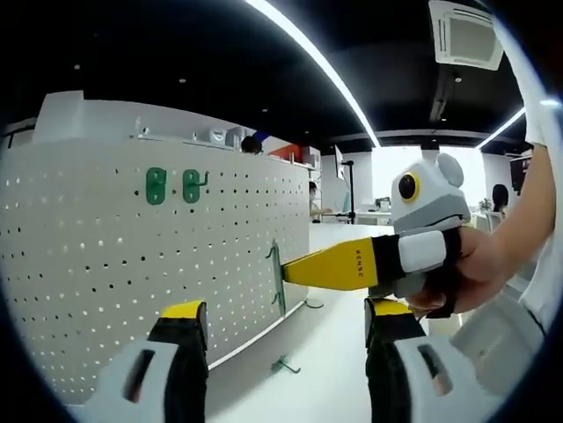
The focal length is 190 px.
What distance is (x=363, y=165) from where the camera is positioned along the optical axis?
547.6 centimetres

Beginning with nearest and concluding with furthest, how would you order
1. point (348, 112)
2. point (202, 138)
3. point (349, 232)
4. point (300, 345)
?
point (300, 345) → point (349, 232) → point (202, 138) → point (348, 112)

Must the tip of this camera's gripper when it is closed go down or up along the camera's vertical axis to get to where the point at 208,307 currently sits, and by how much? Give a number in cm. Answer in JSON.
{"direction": "down", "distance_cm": 9.3}

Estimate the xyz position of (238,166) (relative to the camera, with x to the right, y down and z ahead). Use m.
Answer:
(-0.074, -0.080, 0.291)

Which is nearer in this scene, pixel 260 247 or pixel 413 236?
pixel 413 236

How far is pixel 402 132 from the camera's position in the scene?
13.520ft

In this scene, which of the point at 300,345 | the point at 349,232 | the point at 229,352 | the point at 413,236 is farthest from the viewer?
the point at 349,232

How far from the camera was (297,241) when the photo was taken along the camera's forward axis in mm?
450

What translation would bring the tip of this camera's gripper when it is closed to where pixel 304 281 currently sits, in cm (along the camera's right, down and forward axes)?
(1.3, -1.6, -3.1)

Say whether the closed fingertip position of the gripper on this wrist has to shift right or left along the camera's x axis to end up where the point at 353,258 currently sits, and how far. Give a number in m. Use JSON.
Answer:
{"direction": "right", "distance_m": 0.038}

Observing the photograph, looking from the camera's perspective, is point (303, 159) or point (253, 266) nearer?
point (253, 266)

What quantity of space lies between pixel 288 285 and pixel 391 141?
613.1 centimetres

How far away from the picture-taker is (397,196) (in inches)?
6.25

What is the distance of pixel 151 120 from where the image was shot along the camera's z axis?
1903mm

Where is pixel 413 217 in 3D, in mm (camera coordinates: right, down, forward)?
(115, 2, 138)

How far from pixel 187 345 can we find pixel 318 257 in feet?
0.249

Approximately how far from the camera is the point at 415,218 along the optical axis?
0.135 m

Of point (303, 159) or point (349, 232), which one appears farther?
point (303, 159)

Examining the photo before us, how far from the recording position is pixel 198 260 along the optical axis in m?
0.237

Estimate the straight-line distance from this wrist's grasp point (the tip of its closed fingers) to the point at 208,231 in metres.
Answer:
0.167

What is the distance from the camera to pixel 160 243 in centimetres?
19.1

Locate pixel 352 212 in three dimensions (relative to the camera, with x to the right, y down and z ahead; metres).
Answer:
(0.826, -0.029, 2.158)

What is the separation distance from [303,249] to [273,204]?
0.563ft

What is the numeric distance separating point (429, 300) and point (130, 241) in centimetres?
30.5

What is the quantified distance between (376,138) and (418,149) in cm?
176.2

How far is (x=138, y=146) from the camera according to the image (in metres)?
0.157

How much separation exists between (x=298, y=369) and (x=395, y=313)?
276mm
